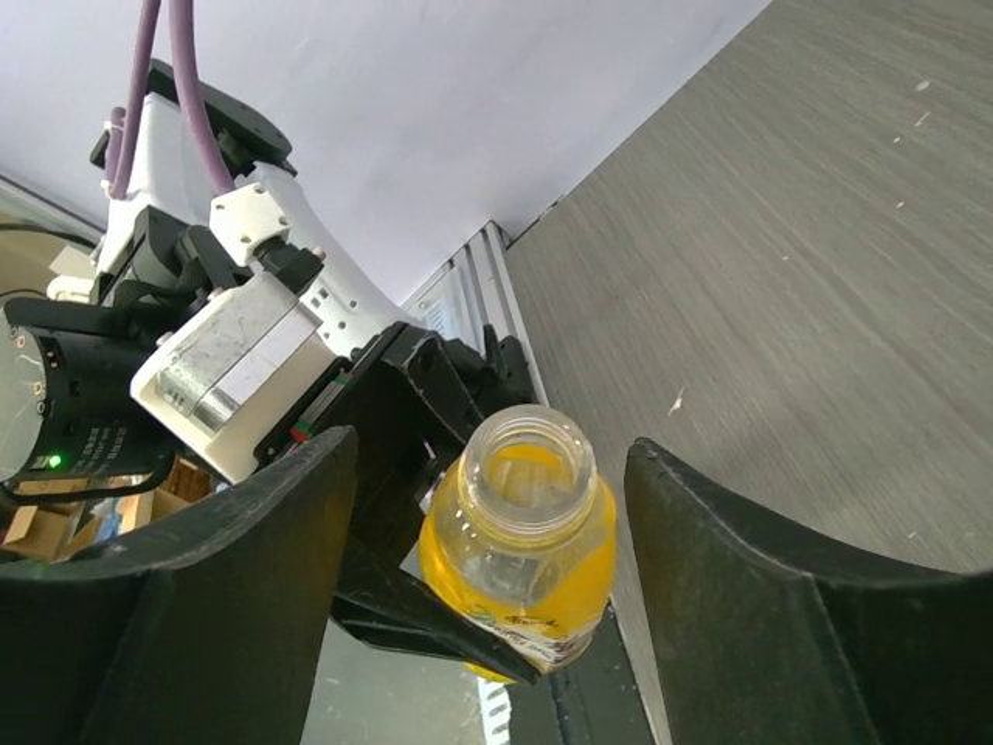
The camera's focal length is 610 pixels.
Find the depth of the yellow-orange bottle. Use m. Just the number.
0.16
